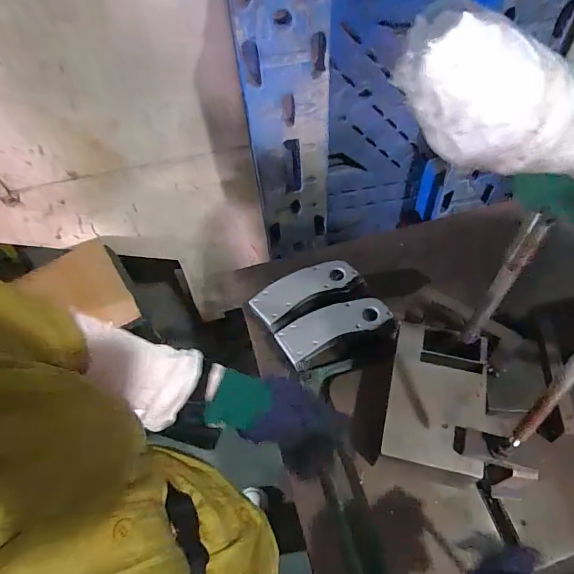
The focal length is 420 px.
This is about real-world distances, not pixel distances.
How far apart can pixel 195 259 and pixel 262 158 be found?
47.7cm

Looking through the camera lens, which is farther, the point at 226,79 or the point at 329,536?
the point at 226,79

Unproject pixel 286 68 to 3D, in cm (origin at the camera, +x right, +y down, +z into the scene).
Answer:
(0.1, -34.7, 69.7)

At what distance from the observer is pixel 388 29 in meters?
0.79

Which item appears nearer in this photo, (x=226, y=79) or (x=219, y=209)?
(x=226, y=79)

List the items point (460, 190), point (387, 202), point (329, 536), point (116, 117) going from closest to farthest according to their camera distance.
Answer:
point (329, 536)
point (116, 117)
point (460, 190)
point (387, 202)

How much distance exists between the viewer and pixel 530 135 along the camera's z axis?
127mm

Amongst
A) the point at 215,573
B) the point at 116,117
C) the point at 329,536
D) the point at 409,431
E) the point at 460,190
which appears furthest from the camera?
the point at 460,190

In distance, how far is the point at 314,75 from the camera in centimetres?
70.4

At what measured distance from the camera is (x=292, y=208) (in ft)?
3.03

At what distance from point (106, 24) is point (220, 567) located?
2.561 ft

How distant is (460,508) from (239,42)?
28.27 inches

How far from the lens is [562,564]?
456 millimetres

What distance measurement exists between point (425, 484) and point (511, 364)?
0.626 ft

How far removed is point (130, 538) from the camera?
0.24 m

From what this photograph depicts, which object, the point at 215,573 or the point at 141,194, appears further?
the point at 141,194

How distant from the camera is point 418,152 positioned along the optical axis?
40.05 inches

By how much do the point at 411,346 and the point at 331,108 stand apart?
0.59 metres

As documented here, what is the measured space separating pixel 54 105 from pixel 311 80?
46.4 centimetres

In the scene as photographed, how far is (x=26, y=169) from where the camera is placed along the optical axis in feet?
2.94

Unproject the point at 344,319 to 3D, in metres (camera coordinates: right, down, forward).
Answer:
(0.092, 0.052, 0.651)

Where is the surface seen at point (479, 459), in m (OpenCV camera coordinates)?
(0.214, 0.192, 0.441)

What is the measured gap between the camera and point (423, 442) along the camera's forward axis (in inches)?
18.33
